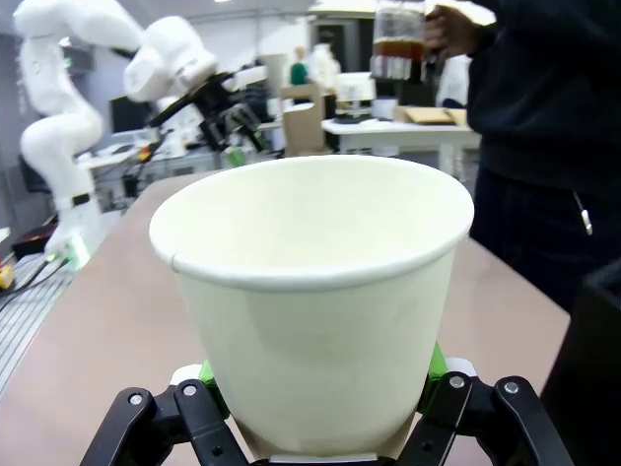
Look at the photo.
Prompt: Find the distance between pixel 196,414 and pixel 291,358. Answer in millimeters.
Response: 39 millimeters

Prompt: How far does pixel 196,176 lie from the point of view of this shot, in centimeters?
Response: 101.3 centimeters

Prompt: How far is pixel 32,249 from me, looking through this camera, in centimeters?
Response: 177.6 centimeters

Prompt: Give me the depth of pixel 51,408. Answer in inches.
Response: 9.4 inches

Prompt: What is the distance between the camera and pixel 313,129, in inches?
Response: 29.9 inches

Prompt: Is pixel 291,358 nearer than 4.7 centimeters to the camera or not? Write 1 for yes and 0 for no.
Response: 0

